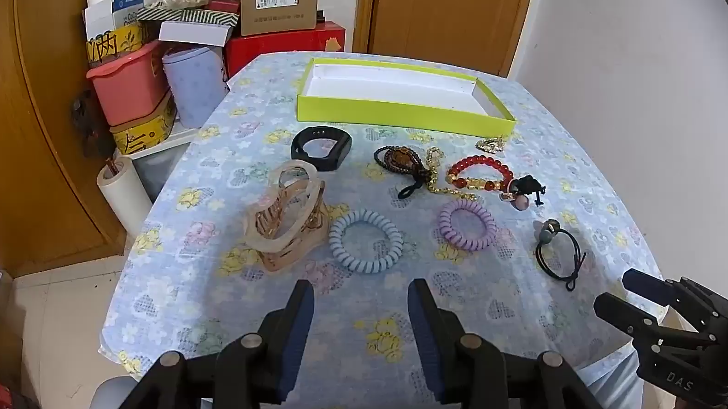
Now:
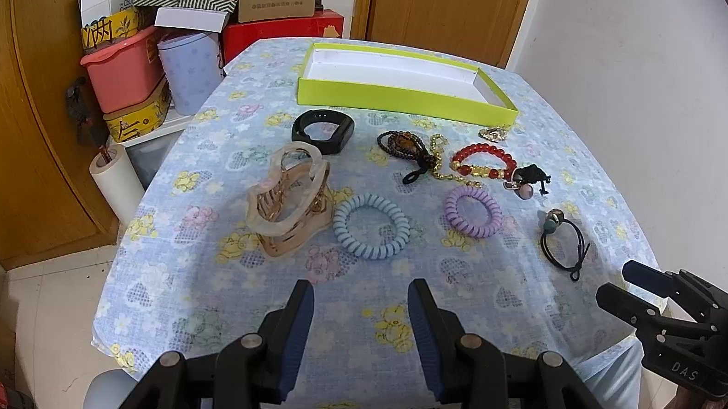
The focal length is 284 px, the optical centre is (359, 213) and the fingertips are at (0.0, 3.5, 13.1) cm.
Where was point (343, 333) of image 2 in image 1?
[336, 344]
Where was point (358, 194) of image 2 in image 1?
[353, 210]
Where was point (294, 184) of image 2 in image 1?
[293, 200]
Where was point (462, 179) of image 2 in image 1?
[457, 192]
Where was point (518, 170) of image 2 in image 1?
[514, 181]
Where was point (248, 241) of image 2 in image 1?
[248, 256]
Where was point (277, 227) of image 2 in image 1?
[274, 243]
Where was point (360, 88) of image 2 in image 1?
[358, 103]
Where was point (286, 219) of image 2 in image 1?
[284, 235]
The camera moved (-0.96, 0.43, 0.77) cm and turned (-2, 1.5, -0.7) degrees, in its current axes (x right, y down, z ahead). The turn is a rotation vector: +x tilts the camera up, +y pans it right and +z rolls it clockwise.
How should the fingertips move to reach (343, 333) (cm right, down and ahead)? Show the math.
Match in image 1: (336, 344)
Lens distortion: too large to triangulate
Depth by eye ≈ 15.0 cm
Right of the camera ≈ -0.9 cm
Down from the camera ≈ 6.8 cm
Offset = (right, down, depth) − fingertips = (-0.9, 6.8, 15.0) − (0.0, 3.5, 13.1) = (-0.9, 3.3, 1.9) cm
Between the fingers? no
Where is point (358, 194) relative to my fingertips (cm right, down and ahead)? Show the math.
Match in image 1: (353, 210)
Lens distortion: small
With the camera's turn undone = (353, 210) rotated by (2, -1.5, 0.7) degrees = (346, 200)
Disparity in x = 346 − 358 = -12 px
Pixels from centre = 346 − 359 = -13 px
Depth = (focal length × move right − pixels from centre × move ahead) / disparity = (284 × (-0.96) − (-13) × 0.77) / (-12) = (-272.64 − (-10.01)) / (-12) = -262.63 / (-12) = 21.9 cm
Right of the camera = (x − centre x) × depth / focal length = (358 − 359) × 21.9 / 284 = -0.1 cm
Down from the camera = (y − centre y) × depth / focal length = (194 − 213) × 21.9 / 284 = -1.5 cm
Offset = (right, down, depth) − fingertips = (-0.1, -1.5, 21.9) − (0.0, 3.5, 13.1) = (-0.1, -5.0, 8.8) cm
Between the fingers? no
